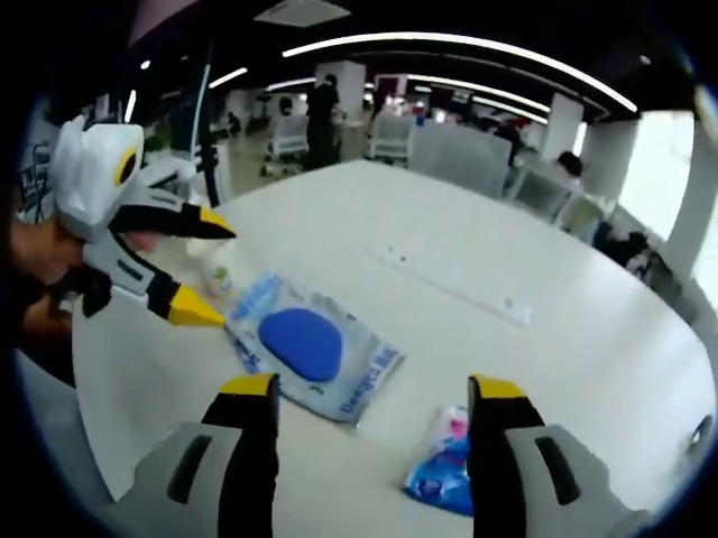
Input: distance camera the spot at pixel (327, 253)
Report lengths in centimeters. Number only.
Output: 40.3
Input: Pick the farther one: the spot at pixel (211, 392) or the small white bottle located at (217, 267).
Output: small white bottle located at (217, 267)
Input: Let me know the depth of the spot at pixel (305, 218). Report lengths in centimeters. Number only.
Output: 50.4
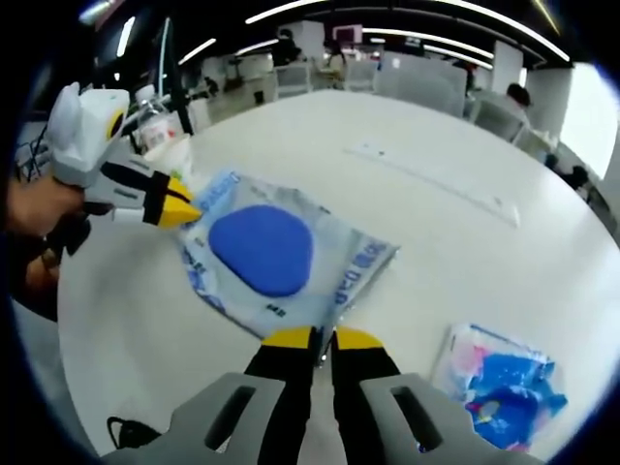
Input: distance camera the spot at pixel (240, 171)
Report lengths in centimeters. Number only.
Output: 27.3
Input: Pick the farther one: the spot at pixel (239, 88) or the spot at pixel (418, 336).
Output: spot at pixel (239, 88)
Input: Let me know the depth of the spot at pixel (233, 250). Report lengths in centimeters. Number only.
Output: 16.2
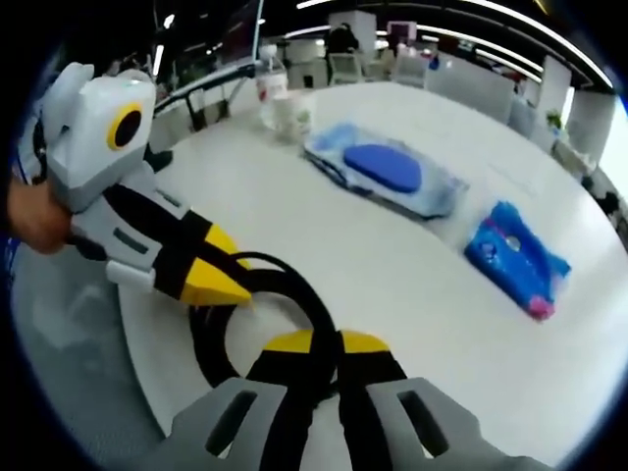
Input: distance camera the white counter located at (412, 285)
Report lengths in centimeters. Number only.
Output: 15.4
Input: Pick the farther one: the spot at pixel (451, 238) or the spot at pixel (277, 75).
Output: spot at pixel (277, 75)
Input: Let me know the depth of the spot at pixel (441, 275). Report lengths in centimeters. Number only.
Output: 15.7
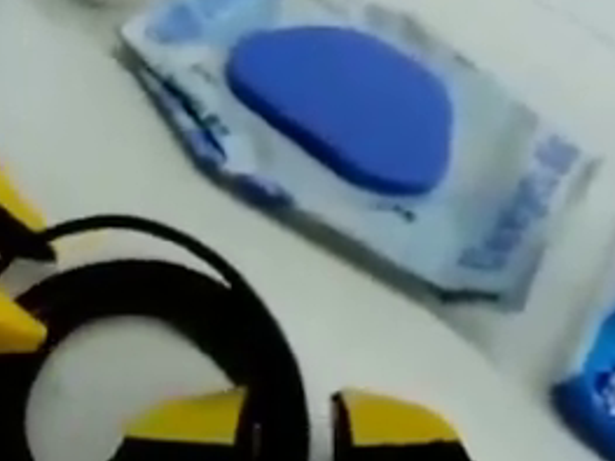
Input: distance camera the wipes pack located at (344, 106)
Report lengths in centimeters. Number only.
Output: 20.0
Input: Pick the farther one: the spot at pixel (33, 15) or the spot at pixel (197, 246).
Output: spot at pixel (33, 15)
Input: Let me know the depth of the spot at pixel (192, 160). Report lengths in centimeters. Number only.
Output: 19.3
